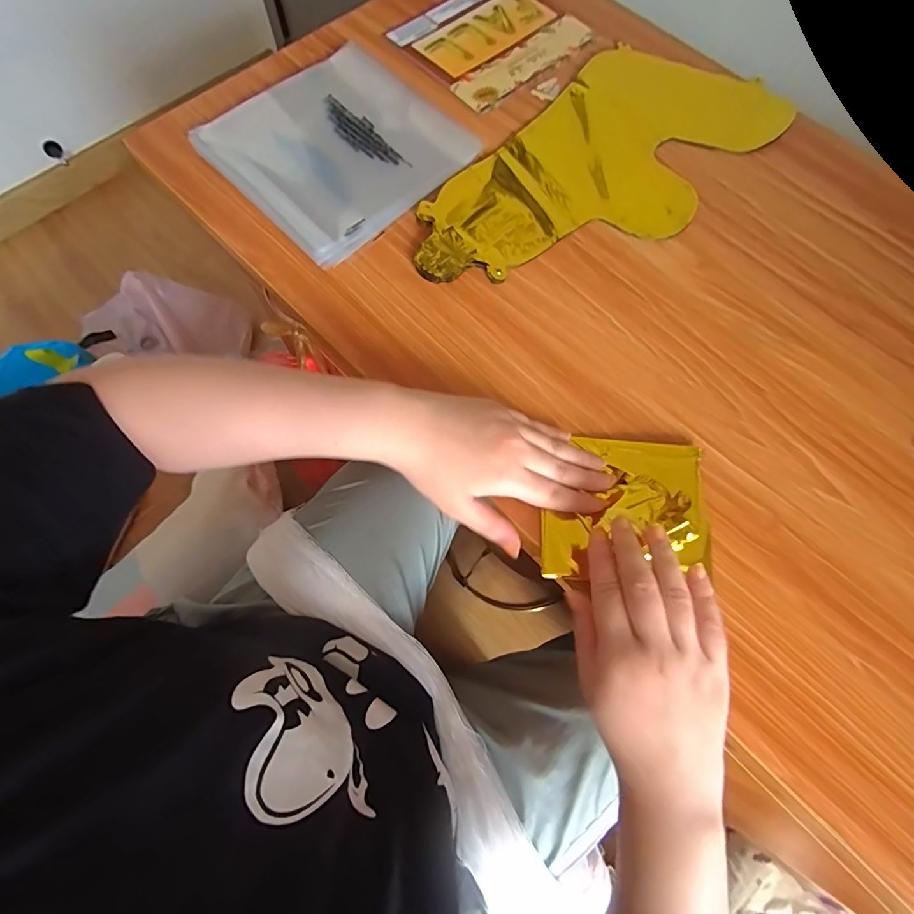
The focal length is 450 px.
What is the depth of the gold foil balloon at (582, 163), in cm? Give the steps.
Edges: (415, 265), (794, 108)
True size ≈ 40.7 cm
Size in the image = √((794 - 415)² + (265 - 108)²) = 410 px
Distance = focal length · true size / size in the image = 450 · 40.7 / 410 = 44.7 cm
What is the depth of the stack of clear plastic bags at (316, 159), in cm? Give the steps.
Edges: (190, 133), (481, 148)
True size ≈ 29.1 cm
Size in the image = √((481 - 190)² + (148 - 133)²) = 291 px
Distance = focal length · true size / size in the image = 450 · 29.1 / 291 = 45.0 cm
